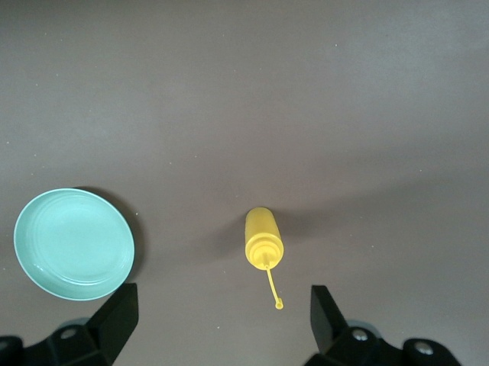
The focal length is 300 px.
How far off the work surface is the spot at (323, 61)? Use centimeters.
0.0 cm
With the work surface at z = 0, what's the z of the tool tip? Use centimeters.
33.3 cm
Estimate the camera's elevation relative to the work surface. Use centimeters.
48.2 cm
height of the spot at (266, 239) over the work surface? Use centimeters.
13.9 cm
